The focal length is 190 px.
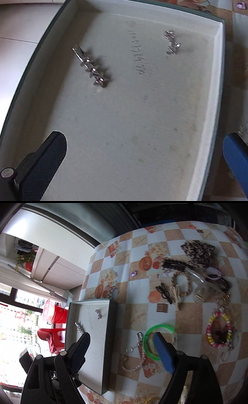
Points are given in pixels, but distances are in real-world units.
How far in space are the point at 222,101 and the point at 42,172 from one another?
0.197 m

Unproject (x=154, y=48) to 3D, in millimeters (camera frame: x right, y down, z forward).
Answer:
(37, -64, 221)

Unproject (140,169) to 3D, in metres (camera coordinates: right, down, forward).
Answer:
(0.016, 0.072, 0.185)

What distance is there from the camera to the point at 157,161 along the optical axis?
0.185 meters

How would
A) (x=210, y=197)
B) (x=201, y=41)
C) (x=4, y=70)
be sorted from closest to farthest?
(x=210, y=197) → (x=201, y=41) → (x=4, y=70)

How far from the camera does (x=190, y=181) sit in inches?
6.93

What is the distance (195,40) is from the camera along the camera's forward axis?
22.1 cm

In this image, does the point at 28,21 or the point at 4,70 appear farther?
the point at 28,21

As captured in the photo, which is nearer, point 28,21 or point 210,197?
point 210,197

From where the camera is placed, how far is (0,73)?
95.6 centimetres

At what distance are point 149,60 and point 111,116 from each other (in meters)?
0.080

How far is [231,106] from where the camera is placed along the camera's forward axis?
0.194m

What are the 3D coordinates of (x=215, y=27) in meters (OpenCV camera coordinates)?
(0.116, -0.092, 0.206)

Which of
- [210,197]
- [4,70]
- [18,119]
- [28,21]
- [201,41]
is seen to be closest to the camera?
[210,197]

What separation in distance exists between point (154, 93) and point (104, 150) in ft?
0.270

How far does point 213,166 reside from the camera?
0.179 m

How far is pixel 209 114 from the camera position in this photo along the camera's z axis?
187 millimetres

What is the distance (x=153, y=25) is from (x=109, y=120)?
136mm

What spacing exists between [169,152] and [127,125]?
0.053 m

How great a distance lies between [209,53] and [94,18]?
167 mm

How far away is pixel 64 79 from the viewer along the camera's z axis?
222 mm

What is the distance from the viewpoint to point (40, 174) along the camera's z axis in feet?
0.263

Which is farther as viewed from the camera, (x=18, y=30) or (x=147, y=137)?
(x=18, y=30)
